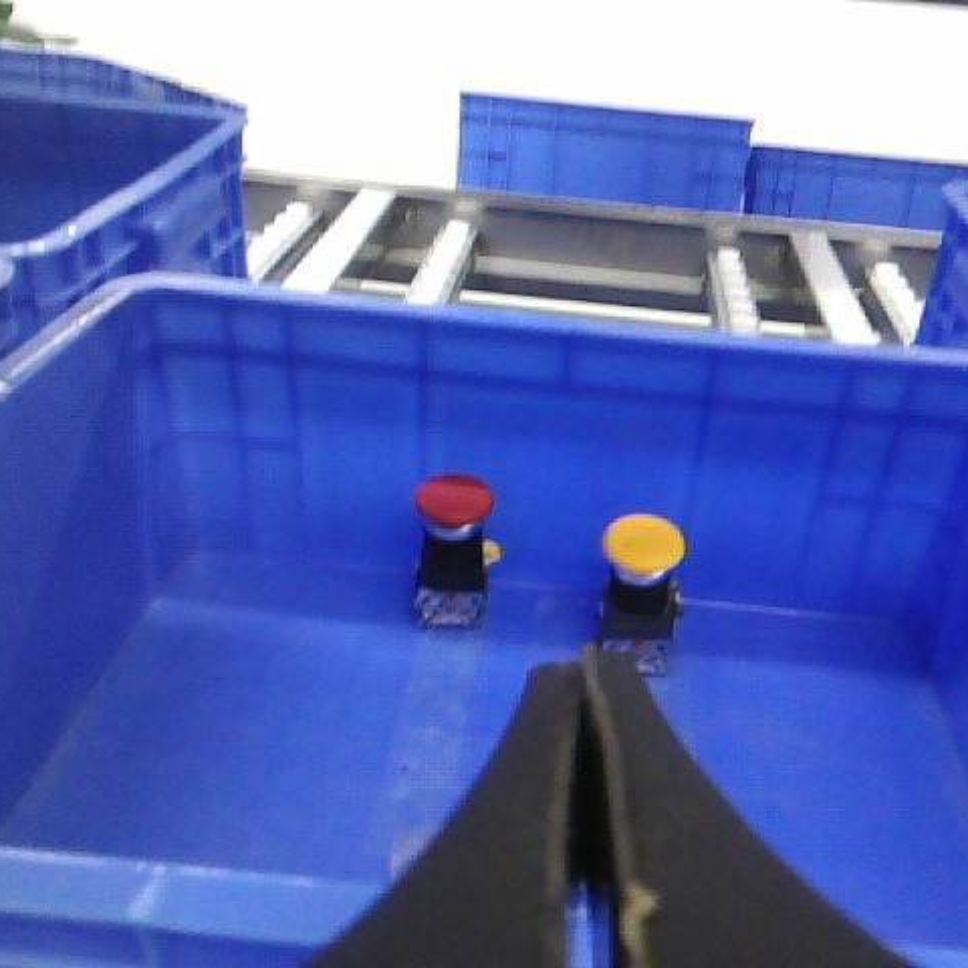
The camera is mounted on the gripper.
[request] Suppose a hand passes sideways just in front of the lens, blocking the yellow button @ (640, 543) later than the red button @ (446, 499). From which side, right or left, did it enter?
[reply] Left
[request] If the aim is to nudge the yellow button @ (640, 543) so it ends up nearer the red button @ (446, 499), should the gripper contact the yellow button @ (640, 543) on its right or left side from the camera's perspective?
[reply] Right
